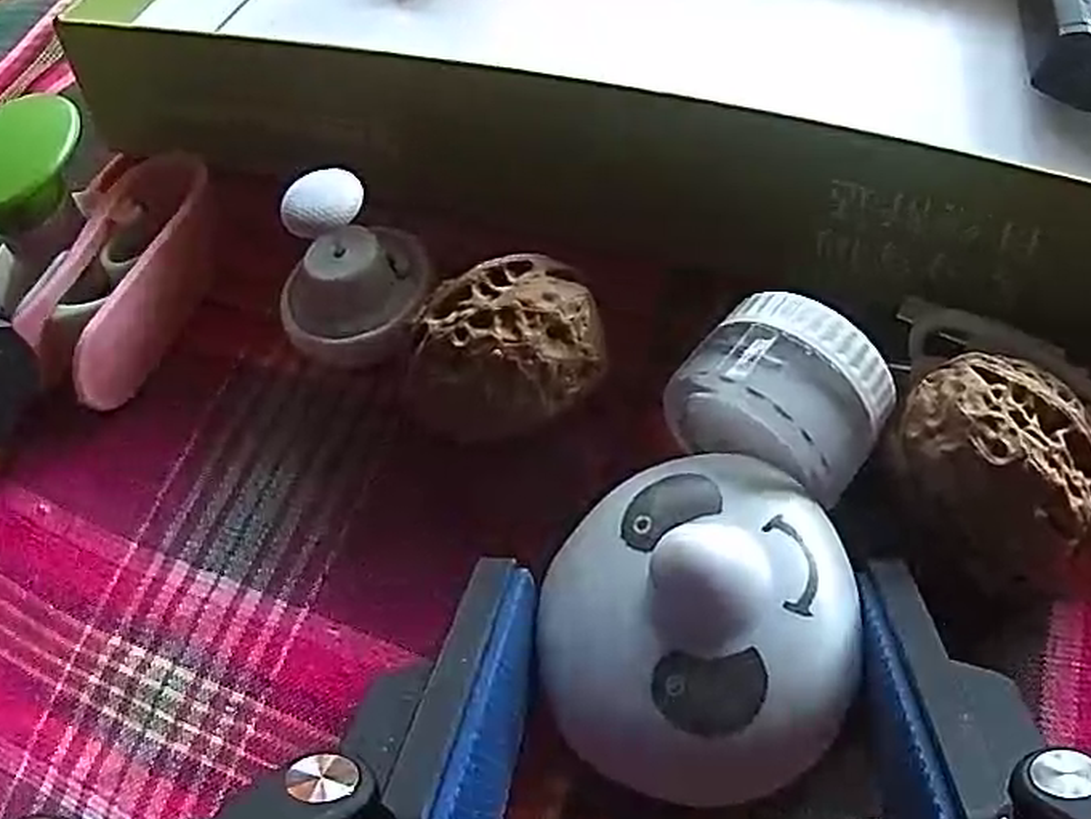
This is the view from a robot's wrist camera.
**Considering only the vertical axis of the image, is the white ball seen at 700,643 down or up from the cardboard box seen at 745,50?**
down

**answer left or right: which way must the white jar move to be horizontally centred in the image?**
left

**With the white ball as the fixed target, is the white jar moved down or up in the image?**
down

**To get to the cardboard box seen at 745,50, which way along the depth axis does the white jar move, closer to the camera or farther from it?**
farther

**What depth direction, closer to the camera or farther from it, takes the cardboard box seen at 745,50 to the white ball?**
closer

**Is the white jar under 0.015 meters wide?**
nope

